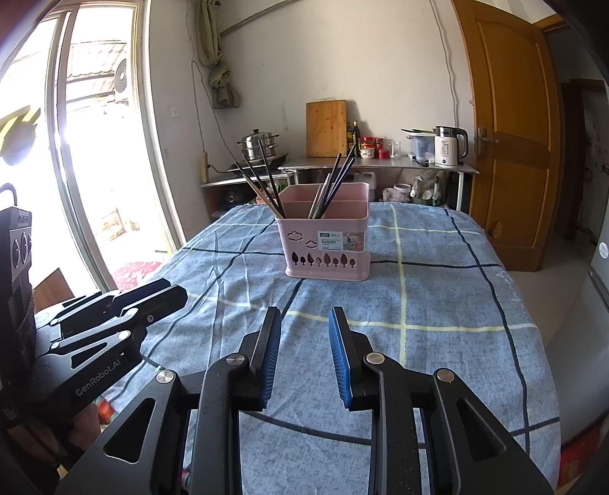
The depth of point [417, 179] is 4.5 ft.
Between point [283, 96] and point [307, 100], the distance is 0.6 ft.
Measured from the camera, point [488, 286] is 1.0 ft away.
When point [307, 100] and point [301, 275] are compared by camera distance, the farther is point [307, 100].
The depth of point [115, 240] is 9.8 ft.
